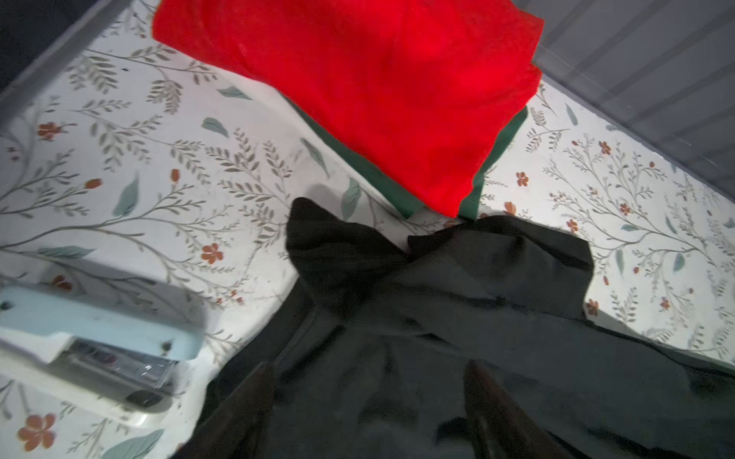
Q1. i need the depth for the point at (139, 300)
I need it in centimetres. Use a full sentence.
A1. Judging by eye, the point at (139, 300) is 17.4cm from the camera.

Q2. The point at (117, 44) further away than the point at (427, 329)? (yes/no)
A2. Yes.

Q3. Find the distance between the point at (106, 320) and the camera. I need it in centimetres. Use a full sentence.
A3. The distance from the camera to the point at (106, 320) is 14.5cm.

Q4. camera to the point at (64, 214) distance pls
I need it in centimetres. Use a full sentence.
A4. The camera depth at the point at (64, 214) is 17.4cm.

